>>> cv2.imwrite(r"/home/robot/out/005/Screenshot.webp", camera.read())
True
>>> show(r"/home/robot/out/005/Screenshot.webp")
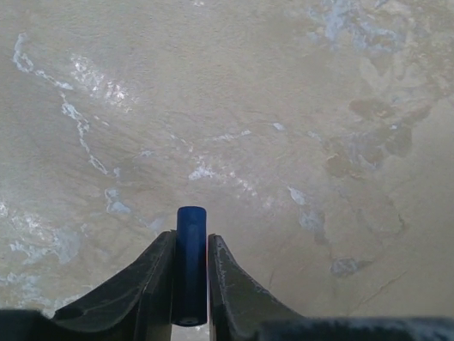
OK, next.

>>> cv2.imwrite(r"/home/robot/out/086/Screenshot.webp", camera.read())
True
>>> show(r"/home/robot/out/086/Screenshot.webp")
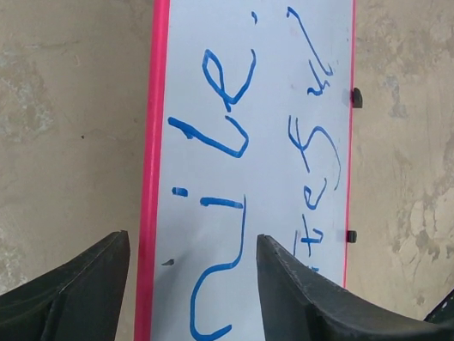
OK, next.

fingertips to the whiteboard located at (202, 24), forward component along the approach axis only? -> Looks like 92 millimetres.
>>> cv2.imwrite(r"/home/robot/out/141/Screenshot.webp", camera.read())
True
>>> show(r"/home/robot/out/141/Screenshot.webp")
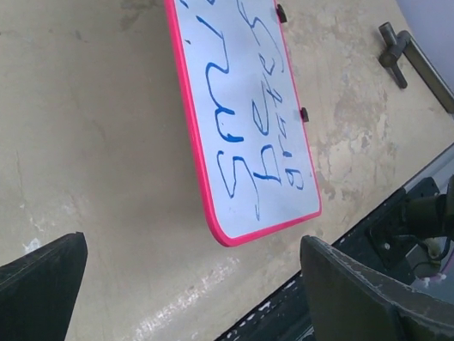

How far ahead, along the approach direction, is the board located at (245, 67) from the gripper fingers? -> 225 millimetres.
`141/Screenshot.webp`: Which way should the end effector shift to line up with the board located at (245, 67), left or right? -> My answer: right.
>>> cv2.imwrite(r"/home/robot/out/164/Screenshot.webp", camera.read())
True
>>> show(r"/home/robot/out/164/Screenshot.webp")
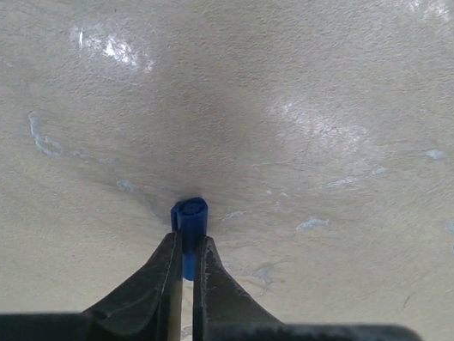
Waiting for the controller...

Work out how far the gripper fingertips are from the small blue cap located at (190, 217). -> Around 12 millimetres to the small blue cap located at (190, 217).
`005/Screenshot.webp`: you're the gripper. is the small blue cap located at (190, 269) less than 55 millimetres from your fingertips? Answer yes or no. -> Yes
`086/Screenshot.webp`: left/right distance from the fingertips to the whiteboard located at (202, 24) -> Looks like 4 millimetres right.
